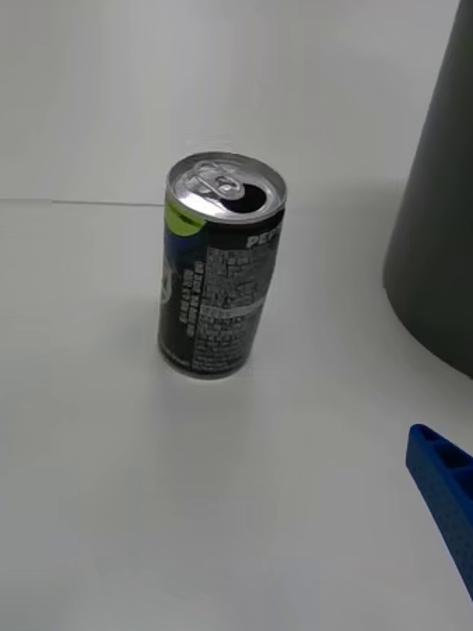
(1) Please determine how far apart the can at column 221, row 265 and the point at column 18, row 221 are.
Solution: 7.6 inches
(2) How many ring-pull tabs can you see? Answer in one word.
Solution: One
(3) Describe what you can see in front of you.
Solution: An opened, mostly black drink can with a silver top stands upright on a pale, smooth surface. A large dark grey rounded object is partly in view at the upper right. A blue piece, probably part of your gripper, reaches in at the lower right edge.
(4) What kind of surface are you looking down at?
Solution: It is a smooth, plain white or pale grey surface.
